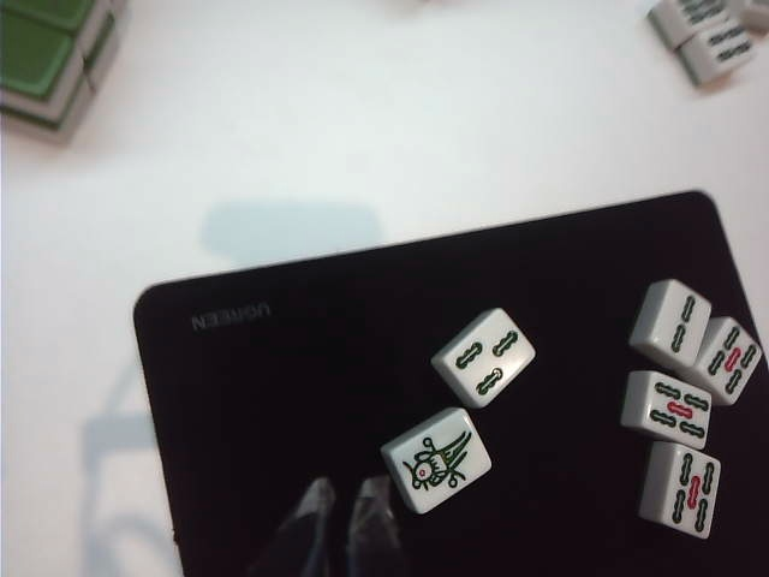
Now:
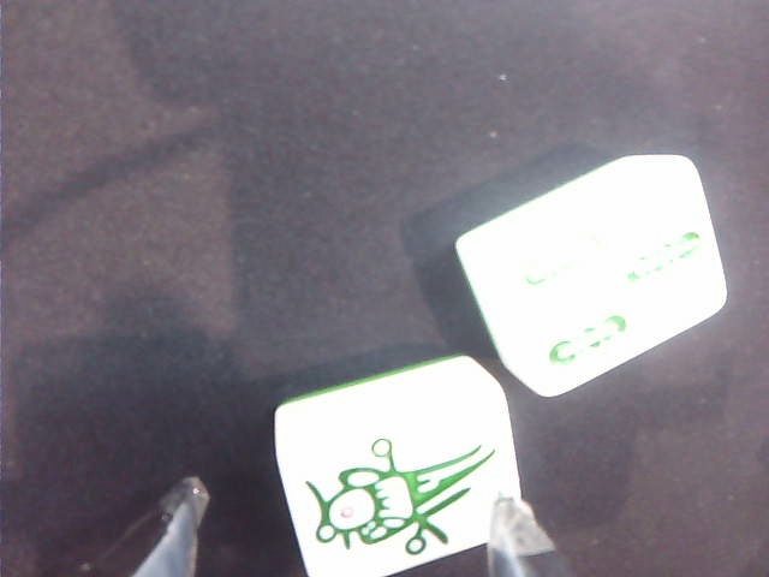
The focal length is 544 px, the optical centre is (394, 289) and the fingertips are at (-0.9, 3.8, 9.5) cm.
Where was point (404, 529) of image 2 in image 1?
[446, 476]
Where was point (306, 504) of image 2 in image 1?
[406, 472]
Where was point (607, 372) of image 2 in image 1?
[499, 393]
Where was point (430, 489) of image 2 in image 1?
[451, 455]
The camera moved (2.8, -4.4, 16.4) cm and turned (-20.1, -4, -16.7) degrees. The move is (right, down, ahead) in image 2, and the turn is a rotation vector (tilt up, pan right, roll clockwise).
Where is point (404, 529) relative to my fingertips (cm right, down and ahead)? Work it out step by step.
Match in image 1: (446, 476)
Lens distortion: small
With the camera's turn undone = (446, 476) rotated by (20.1, 4, 16.7) degrees = (454, 293)
Disparity in y = 293 − 529 = -236 px
Pixels from centre = 293 − 289 = 4 px
Depth = (focal length × move down − pixels from centre × move ahead) ÷ disparity = (544 × (-4.4) − 4 × 16.4) ÷ (-236) = (-2393.6 − 65.6) ÷ (-236) = -2459.2 ÷ (-236) = 10.4 cm
Right of the camera = (x − centre x) × depth ÷ focal length = (404 − 394) × 10.4 ÷ 544 = 0.2 cm
Down from the camera = (y − centre y) × depth ÷ focal length = (529 − 289) × 10.4 ÷ 544 = 4.6 cm
Offset = (right, down, depth) − fingertips = (0.2, 4.6, 10.4) − (-0.9, 3.8, 9.5) = (1.1, 0.8, 0.9) cm
Between the fingers? maybe
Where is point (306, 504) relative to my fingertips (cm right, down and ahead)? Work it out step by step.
Match in image 1: (406, 472)
Lens distortion: small
With the camera's turn undone = (406, 472) rotated by (20.1, 4, 16.7) degrees = (419, 279)
Disparity in y = 279 − 504 = -225 px
Pixels from centre = 279 − 289 = -10 px
Depth = (focal length × move down − pixels from centre × move ahead) ÷ disparity = (544 × (-4.4) − (-10) × 16.4) ÷ (-225) = (-2393.6 − (-164)) ÷ (-225) = -2229.6 ÷ (-225) = 9.9 cm
Right of the camera = (x − centre x) × depth ÷ focal length = (306 − 394) × 9.9 ÷ 544 = -1.6 cm
Down from the camera = (y − centre y) × depth ÷ focal length = (504 − 289) × 9.9 ÷ 544 = 3.9 cm
Offset = (right, down, depth) − fingertips = (-1.6, 3.9, 9.9) − (-0.9, 3.8, 9.5) = (-0.7, 0.1, 0.4) cm
Between the fingers? yes
